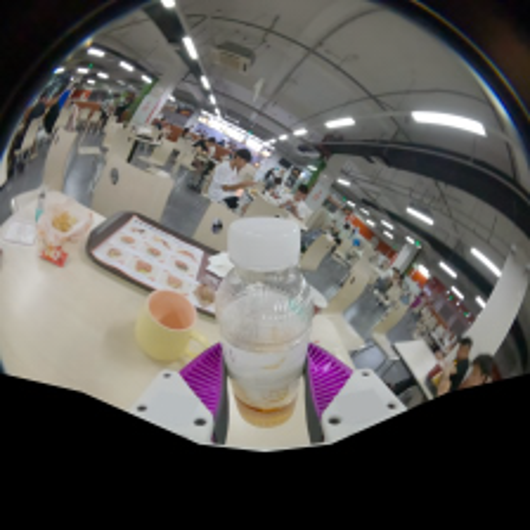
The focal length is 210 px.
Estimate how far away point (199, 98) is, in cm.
544.9
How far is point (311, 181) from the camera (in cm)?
652.3
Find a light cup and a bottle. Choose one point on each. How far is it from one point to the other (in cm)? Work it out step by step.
Light cup: pixel (164, 330), depth ≈ 25.3 cm
Bottle: pixel (263, 306), depth ≈ 9.3 cm
Gap in the image plane ≈ 15.7 cm
Depth gap = 25.3 - 9.3 = 16.0 cm
Straight-line distance = √(gap in the image plane² + depth gap²) = √(15.7² + 16.0²) = 22.4 cm
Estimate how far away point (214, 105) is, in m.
5.784
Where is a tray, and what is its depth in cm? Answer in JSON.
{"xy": [110, 228], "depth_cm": 42.9}
